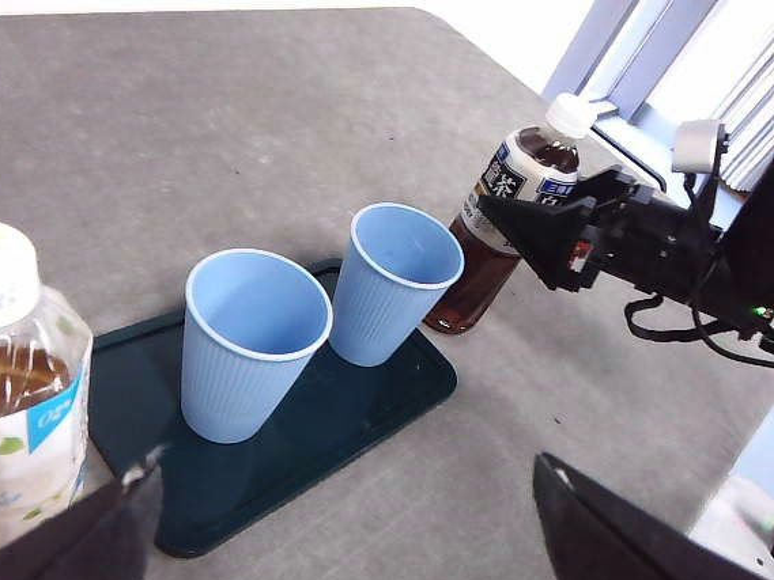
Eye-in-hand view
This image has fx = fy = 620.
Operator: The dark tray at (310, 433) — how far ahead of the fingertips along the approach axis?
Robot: approx. 27.1 centimetres
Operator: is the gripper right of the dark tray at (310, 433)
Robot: yep
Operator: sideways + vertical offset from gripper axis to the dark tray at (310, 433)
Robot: left: 2.8 centimetres / down: 14.9 centimetres
